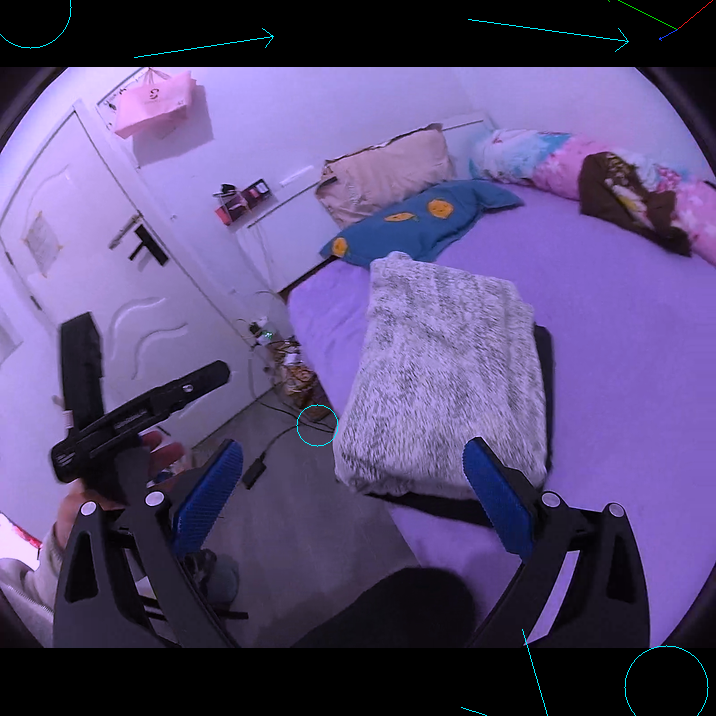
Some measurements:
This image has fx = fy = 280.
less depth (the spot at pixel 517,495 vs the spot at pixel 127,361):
the spot at pixel 517,495
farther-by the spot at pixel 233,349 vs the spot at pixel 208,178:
44.9 centimetres
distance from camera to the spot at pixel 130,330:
110.8 centimetres
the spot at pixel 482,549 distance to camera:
19.8 centimetres
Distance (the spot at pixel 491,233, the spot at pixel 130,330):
163.4 centimetres
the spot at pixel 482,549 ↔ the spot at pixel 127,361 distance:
170.6 centimetres
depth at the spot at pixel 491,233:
57.4 centimetres
